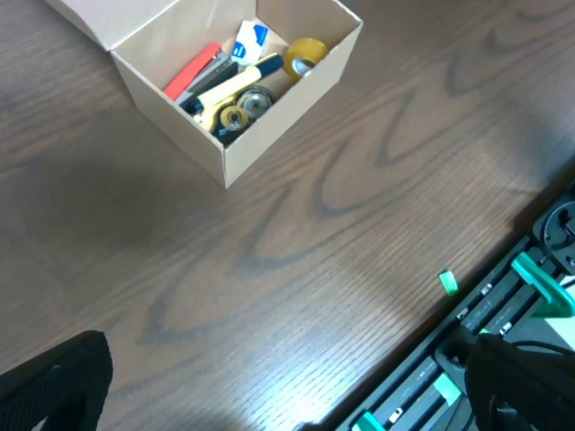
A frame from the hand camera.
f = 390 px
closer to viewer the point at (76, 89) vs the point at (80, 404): the point at (80, 404)
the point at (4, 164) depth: 39.2 cm
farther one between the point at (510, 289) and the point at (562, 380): the point at (510, 289)
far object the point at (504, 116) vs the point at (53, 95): the point at (504, 116)
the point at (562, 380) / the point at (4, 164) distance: 47.5 cm
